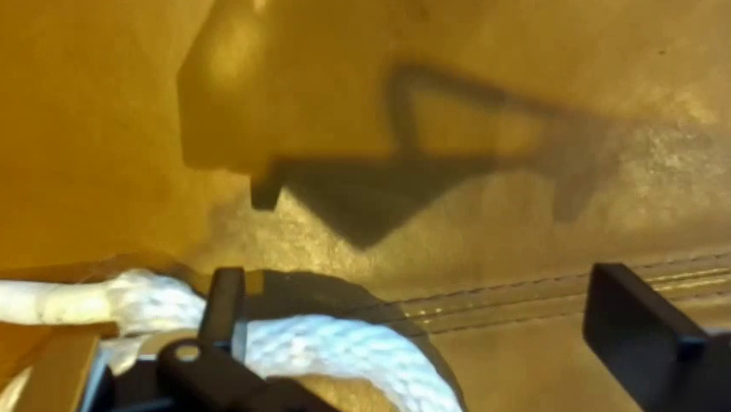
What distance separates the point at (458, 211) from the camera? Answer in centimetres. 20.1 cm
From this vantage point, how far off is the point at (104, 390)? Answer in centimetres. 10.4 cm
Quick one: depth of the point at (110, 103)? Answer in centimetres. 18.9 cm
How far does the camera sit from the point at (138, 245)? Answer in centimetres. 20.0 cm
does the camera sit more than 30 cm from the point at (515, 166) No
